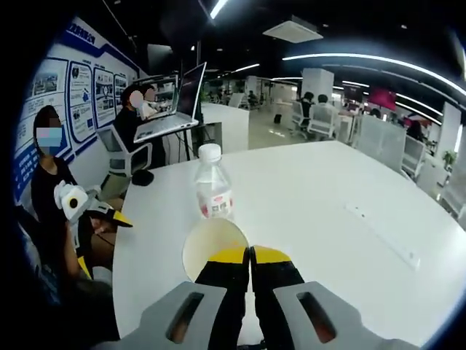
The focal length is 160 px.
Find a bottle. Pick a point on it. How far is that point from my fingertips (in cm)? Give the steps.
Where the fingertips would meet: at (261, 240), depth ≈ 12.8 cm
Bottle: at (212, 180), depth ≈ 22.1 cm
Forward = object depth − fingertip depth = 22.1 − 12.8 = 9.3 cm
Right of the fingertips ≈ -6.3 cm
Down from the fingertips ≈ -5.1 cm
Distance = √(forward² + right² + down²) = √(9.3² + (-6.3)² + (-5.1)²) = 12.3 cm
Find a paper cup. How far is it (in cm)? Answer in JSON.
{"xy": [215, 235], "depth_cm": 13.8}
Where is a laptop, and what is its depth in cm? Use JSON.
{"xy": [182, 119], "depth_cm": 60.5}
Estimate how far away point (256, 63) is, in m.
4.281
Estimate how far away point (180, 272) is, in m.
0.212
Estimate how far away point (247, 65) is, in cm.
432.7
